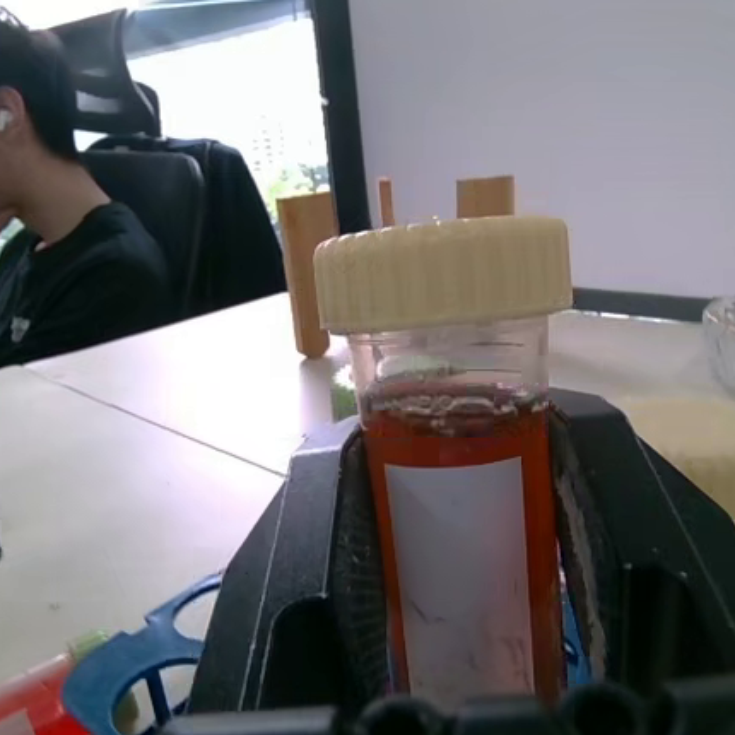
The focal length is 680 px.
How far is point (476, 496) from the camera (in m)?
0.083
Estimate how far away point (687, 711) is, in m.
0.052
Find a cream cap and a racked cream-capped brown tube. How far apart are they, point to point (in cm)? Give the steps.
Cream cap: pixel (489, 269), depth: about 7.6 cm
Racked cream-capped brown tube: pixel (443, 306), depth: about 7.7 cm
Gap in the image plane: about 0.7 cm
Depth gap = 7.7 - 7.6 = 0.1 cm
Total distance = sqrt(gap in the image plane^2 + depth gap^2) = sqrt(0.7^2 + 0.1^2) = 0.7 cm
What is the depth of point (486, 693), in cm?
9.0
